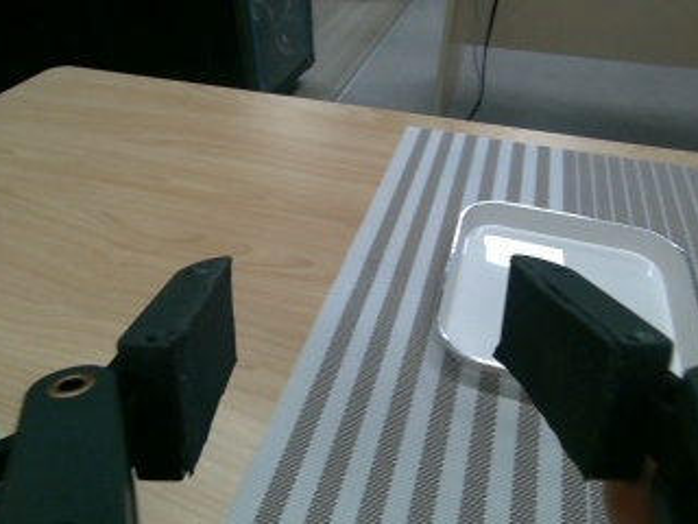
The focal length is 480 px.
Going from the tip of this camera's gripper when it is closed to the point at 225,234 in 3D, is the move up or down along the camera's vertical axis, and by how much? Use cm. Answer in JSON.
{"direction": "up", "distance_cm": 2.8}

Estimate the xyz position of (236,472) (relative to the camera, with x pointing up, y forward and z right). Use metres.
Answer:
(-0.107, 0.239, -0.057)

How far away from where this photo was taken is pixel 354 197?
1.325ft

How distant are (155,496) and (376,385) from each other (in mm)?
128

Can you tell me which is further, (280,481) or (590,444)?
(280,481)

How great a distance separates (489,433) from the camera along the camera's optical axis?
0.837 ft

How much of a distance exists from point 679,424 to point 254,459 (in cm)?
21.7

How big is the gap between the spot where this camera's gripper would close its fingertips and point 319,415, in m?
0.169

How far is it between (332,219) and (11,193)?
29.1cm

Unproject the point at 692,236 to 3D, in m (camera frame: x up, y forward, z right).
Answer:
(0.019, 0.366, 0.259)

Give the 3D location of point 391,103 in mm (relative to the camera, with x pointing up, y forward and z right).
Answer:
(633, 1904, 168)

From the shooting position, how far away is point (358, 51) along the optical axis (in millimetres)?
2304

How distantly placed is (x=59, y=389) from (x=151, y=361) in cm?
1.2

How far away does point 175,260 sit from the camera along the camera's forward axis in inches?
13.73

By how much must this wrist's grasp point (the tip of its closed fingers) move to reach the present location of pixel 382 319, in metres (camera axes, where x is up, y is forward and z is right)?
(-0.031, 0.196, 0.017)

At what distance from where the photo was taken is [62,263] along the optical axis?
0.347 m

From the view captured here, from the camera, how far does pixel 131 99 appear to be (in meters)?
0.542

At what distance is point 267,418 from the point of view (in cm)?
26.0

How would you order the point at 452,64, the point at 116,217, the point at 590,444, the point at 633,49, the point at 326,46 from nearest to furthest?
the point at 590,444, the point at 116,217, the point at 633,49, the point at 452,64, the point at 326,46

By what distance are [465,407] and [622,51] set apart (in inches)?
58.93

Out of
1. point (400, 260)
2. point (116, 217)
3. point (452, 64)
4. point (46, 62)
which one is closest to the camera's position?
point (400, 260)

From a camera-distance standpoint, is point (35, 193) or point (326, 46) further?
point (326, 46)

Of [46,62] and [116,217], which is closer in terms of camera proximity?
[116,217]

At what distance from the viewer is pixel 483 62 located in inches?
58.10

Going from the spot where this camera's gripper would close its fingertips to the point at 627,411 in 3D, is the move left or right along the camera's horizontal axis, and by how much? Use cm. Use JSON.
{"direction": "right", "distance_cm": 3.6}

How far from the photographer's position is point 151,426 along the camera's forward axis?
0.228 ft

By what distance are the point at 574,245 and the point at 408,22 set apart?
2.593 m
